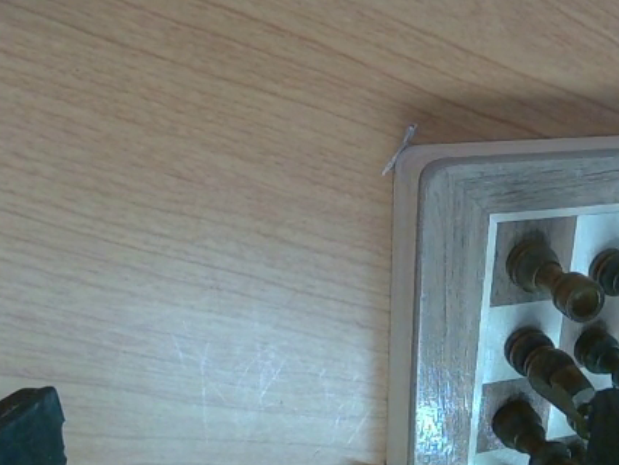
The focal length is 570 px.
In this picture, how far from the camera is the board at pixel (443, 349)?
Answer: 194 millimeters, roughly.
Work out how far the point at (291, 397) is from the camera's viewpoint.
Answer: 215 millimeters from the camera.
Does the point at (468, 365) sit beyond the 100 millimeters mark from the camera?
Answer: Yes.
